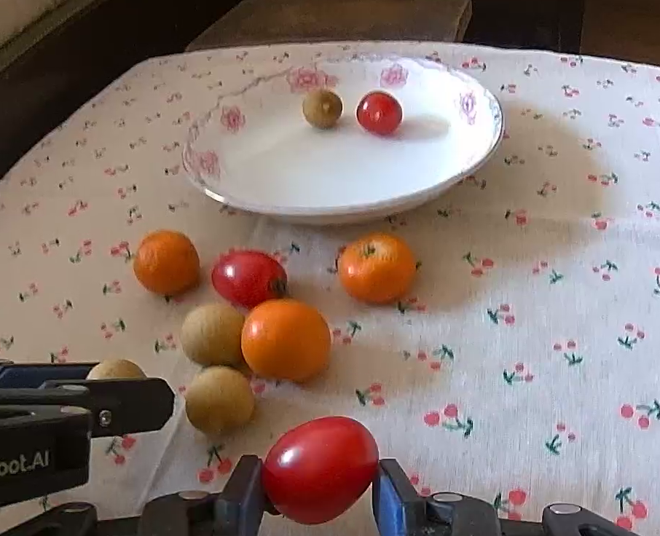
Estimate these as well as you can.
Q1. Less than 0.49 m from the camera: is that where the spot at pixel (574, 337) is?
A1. Yes

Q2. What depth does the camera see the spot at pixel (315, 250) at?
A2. 28.2 cm

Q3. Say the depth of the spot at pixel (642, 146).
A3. 31.0 cm

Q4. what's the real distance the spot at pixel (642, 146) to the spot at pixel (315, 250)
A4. 22.8 cm

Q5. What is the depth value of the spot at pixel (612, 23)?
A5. 104.2 cm

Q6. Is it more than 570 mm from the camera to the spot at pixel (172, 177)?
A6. No

